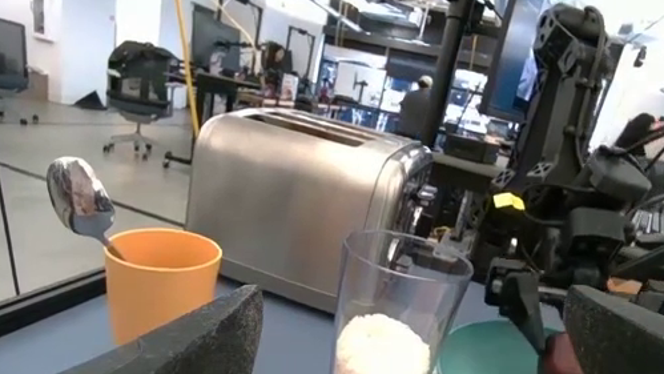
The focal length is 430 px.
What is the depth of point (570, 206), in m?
0.463
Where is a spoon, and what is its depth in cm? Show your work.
Location: (79, 193)
Endpoints: (56, 158), (108, 250)
Size in pixels = sqrt((108 - 56)^2 + (250 - 158)^2) = 106 px
Real size: about 6.7 cm
Depth = focal length * real size / size in pixels = 430 * 6.7 / 106 = 27.2 cm
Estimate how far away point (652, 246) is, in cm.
92.9
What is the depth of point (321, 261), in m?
0.465
